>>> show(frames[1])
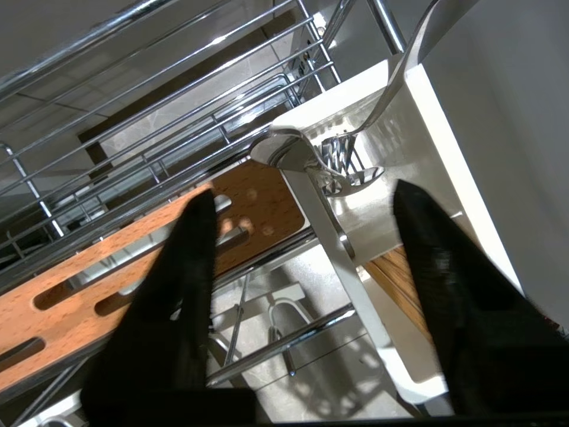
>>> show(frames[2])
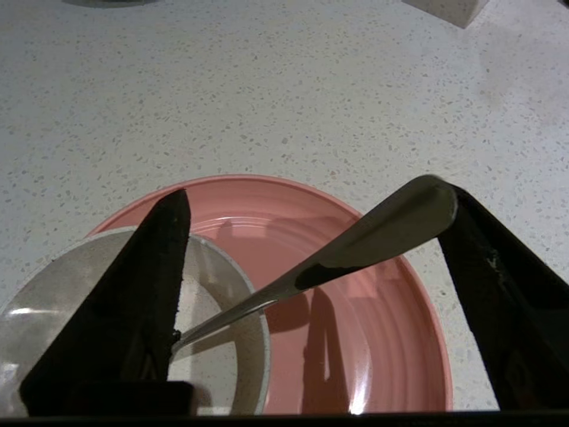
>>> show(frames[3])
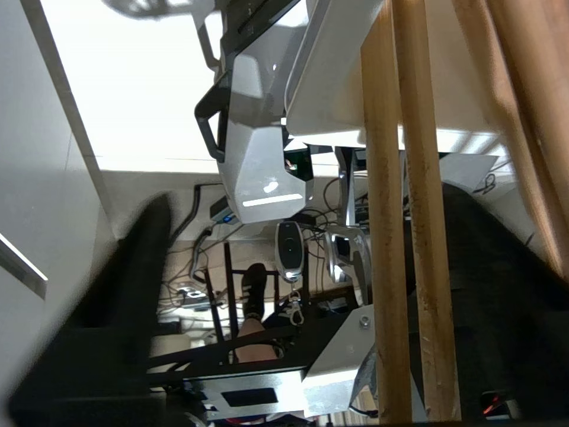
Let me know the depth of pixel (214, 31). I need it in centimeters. 72.9cm.
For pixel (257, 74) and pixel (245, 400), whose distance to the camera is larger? Pixel (257, 74).
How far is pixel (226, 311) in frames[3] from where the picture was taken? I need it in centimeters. 175.0cm.
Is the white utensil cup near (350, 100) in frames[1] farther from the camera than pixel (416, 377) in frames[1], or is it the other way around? Pixel (416, 377) in frames[1].
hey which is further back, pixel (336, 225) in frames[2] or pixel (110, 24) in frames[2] Pixel (110, 24) in frames[2].
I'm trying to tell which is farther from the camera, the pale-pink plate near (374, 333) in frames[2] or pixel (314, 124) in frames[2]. Pixel (314, 124) in frames[2].
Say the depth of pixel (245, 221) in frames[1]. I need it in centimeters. 18.6cm.
